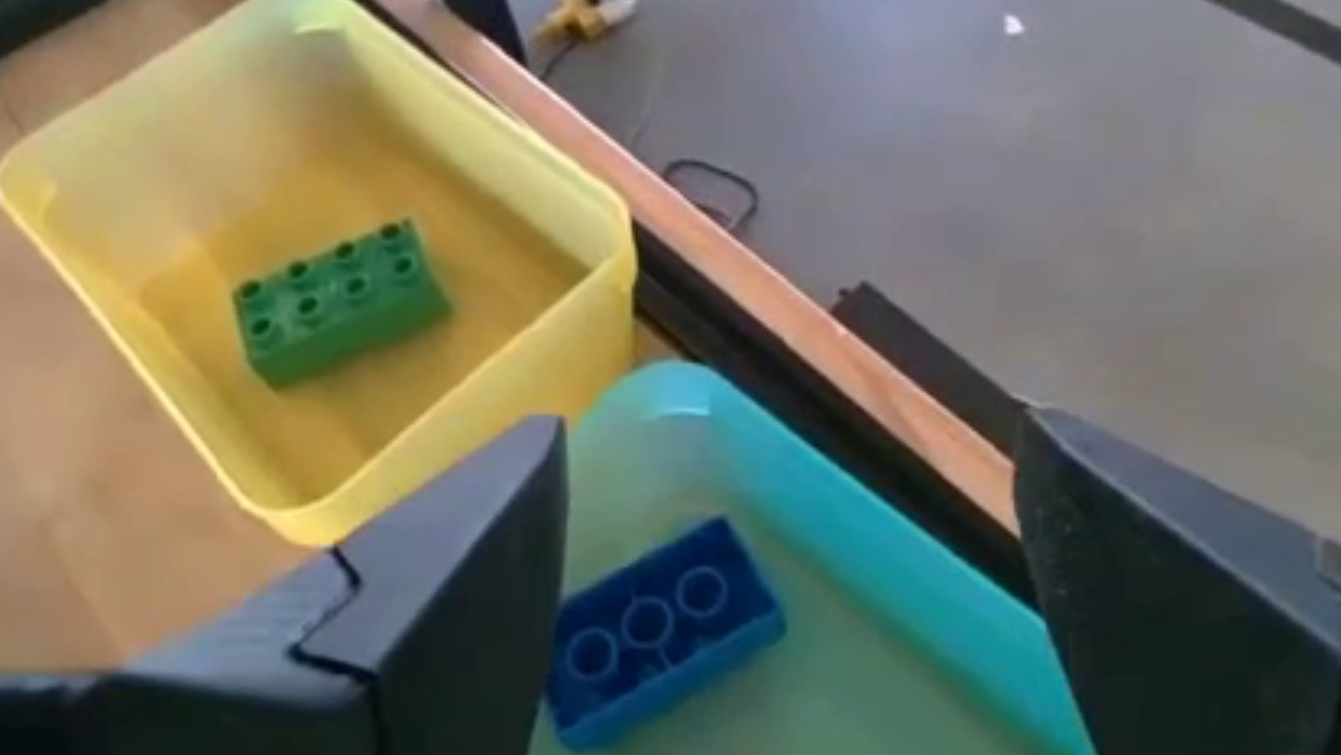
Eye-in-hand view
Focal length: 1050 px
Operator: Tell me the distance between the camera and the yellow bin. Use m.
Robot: 0.380
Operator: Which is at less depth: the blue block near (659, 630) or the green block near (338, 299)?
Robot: blue block
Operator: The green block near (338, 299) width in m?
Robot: 0.038
